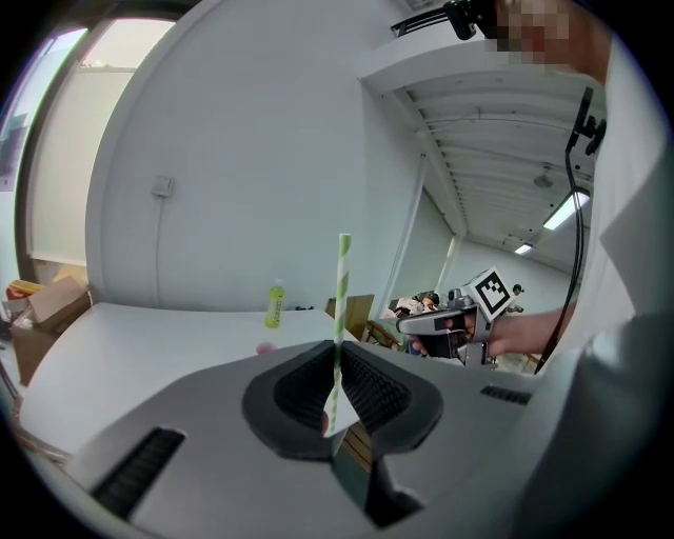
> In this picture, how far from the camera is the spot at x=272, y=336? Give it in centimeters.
Approx. 56.5cm.
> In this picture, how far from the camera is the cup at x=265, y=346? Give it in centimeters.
Approx. 42.3cm.
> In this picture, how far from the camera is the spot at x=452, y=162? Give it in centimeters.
Approx. 163.4cm.
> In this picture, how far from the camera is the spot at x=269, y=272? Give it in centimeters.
Approx. 79.7cm.
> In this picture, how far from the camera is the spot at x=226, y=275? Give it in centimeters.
Approx. 65.3cm.
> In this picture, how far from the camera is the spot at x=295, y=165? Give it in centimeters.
Approx. 70.8cm.
